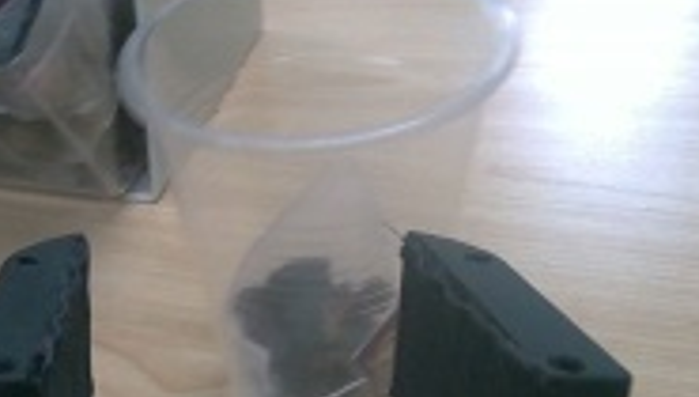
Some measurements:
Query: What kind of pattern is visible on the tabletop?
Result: A light wood grain
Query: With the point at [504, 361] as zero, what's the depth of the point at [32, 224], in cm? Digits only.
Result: 18
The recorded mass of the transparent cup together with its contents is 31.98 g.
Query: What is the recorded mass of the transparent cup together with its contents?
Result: 31.98 g
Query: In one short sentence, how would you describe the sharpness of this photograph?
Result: The photograph is somewhat blurry, with soft detail throughout.
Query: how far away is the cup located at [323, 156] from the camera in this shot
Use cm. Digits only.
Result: 13
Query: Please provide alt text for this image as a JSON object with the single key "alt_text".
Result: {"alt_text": "Two black gripper jaws near a clear plastic cup holding a translucent pouch with dark contents, on a light wooden surface."}
